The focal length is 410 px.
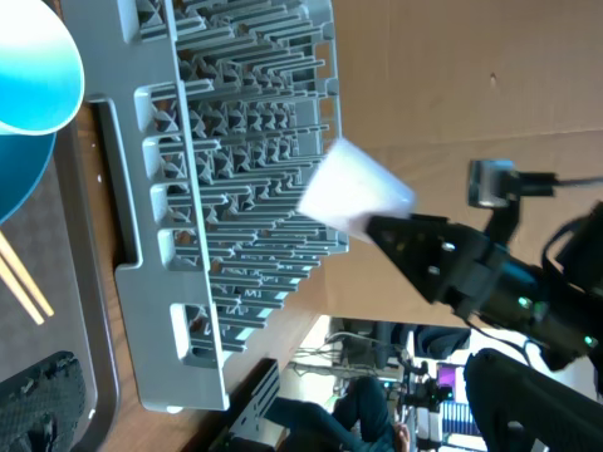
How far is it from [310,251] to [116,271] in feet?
1.332

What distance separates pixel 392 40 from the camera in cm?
84.6

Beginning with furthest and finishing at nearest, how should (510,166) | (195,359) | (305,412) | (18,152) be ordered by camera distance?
(305,412) → (195,359) → (510,166) → (18,152)

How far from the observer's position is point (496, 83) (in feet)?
2.665

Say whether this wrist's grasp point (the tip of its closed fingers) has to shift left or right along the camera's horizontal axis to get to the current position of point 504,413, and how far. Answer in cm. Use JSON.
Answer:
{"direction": "right", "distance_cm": 4.9}

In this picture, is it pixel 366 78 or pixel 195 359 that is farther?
pixel 366 78

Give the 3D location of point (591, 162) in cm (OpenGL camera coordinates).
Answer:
(54.0, 11.9, -79.9)

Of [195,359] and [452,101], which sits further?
[452,101]

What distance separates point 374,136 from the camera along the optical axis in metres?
0.905

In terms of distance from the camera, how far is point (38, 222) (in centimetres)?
29.9

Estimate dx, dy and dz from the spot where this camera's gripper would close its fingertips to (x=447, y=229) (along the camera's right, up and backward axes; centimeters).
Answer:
(11.9, 3.2, -22.5)

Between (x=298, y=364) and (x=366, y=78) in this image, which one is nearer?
(x=366, y=78)

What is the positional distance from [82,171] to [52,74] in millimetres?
110

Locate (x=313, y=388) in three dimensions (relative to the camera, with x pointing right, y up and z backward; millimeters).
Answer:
(91, -1321, -3323)

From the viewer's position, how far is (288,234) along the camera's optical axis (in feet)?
2.231

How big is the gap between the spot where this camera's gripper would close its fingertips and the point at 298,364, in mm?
3250

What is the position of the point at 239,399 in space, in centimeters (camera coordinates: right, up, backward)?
(-9.3, -25.7, -59.6)

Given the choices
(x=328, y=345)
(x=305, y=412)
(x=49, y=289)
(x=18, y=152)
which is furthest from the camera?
(x=328, y=345)

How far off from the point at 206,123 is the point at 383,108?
19.82 inches

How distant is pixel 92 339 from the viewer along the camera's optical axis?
1.131 ft

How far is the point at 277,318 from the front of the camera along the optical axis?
74.1 cm

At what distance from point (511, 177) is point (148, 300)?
32.9 centimetres

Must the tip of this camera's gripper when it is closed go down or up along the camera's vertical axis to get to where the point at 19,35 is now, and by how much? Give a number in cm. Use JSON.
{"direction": "up", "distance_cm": 14.3}

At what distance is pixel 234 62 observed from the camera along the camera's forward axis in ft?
1.779

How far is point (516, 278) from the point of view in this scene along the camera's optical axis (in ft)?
1.099

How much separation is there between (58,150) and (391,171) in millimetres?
718

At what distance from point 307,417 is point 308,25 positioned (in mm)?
1707
